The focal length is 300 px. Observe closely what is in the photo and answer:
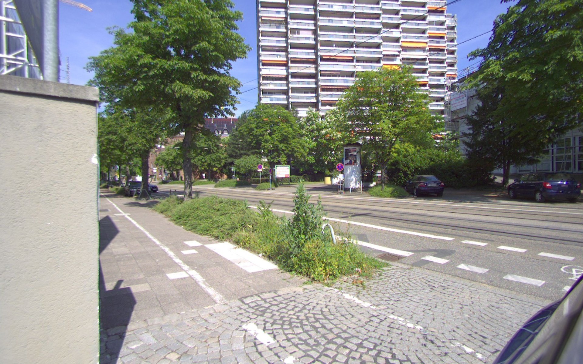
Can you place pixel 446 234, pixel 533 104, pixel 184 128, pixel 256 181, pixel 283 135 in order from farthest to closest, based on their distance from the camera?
pixel 256 181, pixel 283 135, pixel 533 104, pixel 184 128, pixel 446 234

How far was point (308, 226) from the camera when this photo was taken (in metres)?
9.57

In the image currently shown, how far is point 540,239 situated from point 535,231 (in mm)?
881

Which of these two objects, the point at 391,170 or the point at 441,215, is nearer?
the point at 441,215

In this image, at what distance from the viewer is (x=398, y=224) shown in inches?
361

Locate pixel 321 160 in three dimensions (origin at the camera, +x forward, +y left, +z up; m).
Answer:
(49.77, -5.63, 2.79)

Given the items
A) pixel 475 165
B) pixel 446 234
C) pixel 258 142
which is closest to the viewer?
pixel 446 234

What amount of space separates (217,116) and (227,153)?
54012 mm

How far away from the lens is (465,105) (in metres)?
33.9

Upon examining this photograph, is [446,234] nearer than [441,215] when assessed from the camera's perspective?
Yes

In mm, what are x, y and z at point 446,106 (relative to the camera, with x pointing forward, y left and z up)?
(35373, -18626, 8132)

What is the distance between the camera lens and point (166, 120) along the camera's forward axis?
45.0 ft

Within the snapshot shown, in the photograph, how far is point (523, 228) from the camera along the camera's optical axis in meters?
7.80

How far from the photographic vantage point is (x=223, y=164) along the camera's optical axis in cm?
6628

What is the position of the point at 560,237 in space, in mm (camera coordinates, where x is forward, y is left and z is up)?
(6729, -6081, -1267)

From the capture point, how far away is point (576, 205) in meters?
12.8

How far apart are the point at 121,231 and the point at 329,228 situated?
5.93m

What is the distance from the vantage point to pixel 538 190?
49.6 feet

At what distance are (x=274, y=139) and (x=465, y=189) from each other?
20.7 metres

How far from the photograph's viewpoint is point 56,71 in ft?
6.26

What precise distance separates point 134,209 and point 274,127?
78.5 ft

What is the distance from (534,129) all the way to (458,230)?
14.7m

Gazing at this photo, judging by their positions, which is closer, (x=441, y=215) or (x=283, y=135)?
(x=441, y=215)
